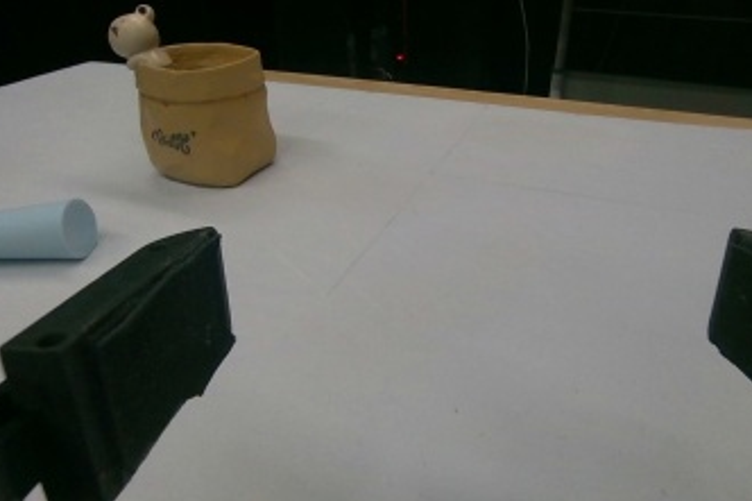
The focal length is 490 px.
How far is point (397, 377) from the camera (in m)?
0.190
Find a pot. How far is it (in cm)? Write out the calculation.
Pixel: (207, 114)
Edges: (140, 123), (266, 108)
Size in the image = √((266 − 140)² + (123 − 108)²) = 127 px
Actual size ≈ 7.8 cm
Depth = focal length × actual size ÷ size in the image = 490 × 7.8 ÷ 127 = 30.1 cm
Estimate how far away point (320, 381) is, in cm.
18.9
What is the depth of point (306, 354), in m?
0.200
